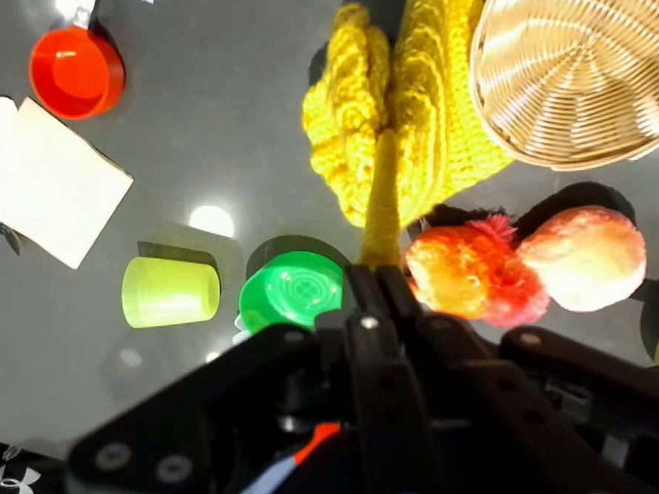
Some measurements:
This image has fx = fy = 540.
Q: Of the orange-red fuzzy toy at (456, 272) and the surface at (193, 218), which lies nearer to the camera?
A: The orange-red fuzzy toy at (456, 272)
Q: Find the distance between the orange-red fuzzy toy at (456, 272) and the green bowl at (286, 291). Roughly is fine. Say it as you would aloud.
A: Eight inches
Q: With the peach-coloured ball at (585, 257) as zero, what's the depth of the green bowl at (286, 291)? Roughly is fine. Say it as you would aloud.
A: Six inches
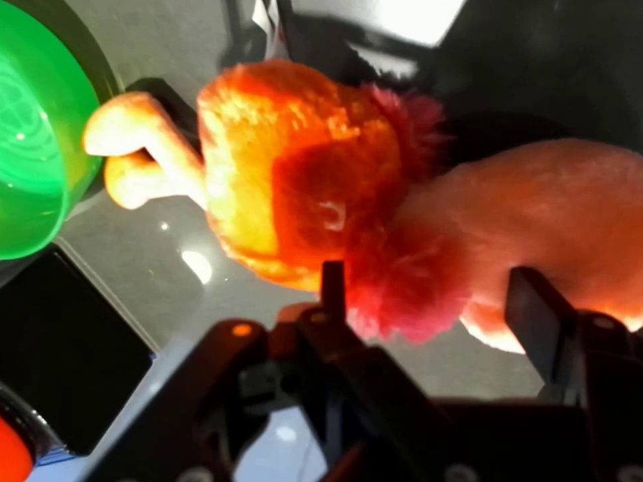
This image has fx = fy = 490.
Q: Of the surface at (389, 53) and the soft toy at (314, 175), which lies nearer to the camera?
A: The soft toy at (314, 175)
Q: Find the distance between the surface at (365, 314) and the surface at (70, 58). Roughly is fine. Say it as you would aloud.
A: Seven inches
